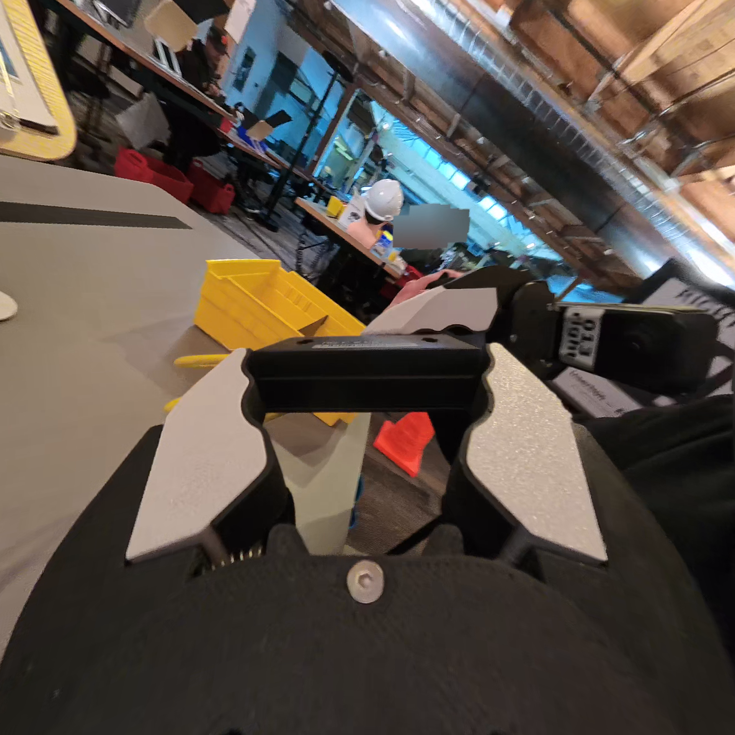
(1) Depth to pixel (88, 517), please.
Solution: 0.06 metres.
(2) Where along the depth axis is pixel (249, 405), counting from the camera?
Solution: 0.09 metres.
(3) how far away is pixel (665, 226) from the camera in this shot
Solution: 3.34 metres.
(4) Quick one: depth of pixel (82, 18)?
Solution: 1.50 metres.
(5) Find the depth of pixel (471, 43).
Solution: 2.94 metres.
